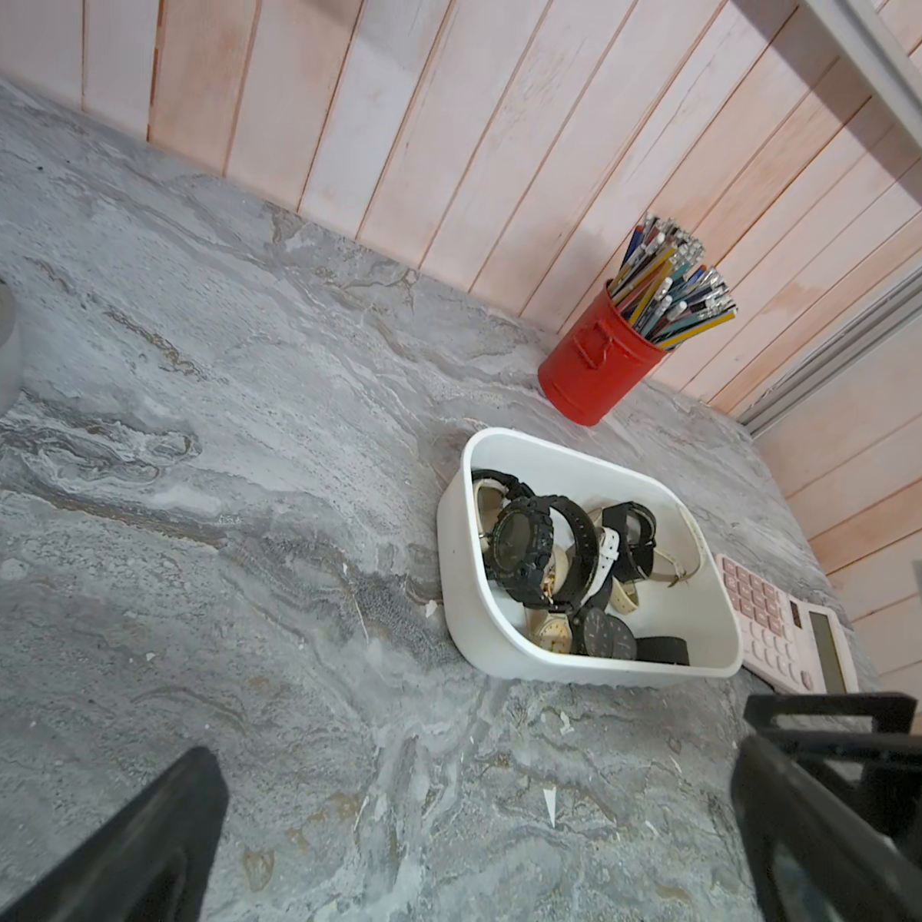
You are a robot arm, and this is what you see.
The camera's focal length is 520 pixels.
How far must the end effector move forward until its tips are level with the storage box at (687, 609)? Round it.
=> 27 centimetres.
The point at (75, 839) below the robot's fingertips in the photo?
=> Yes.
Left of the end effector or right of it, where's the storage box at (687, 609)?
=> Right.
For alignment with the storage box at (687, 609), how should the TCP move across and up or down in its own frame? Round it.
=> Right: 17 centimetres; down: 20 centimetres.
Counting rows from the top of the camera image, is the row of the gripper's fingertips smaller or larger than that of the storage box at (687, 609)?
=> Larger.
